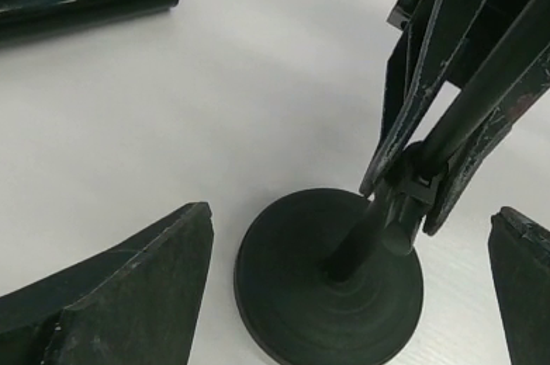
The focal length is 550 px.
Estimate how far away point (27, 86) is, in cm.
33.7
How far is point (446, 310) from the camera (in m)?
0.346
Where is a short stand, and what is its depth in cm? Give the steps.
Pixel: (325, 326)
Edge pixels: (261, 215), (390, 357)
Span in the image = √((390 − 261)² + (357 − 215)²) = 192 px
Physical span ≈ 11.0 cm
Distance = focal length × physical span ÷ span in the image = 550 × 11.0 ÷ 192 = 31.5 cm
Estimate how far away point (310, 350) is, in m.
0.296
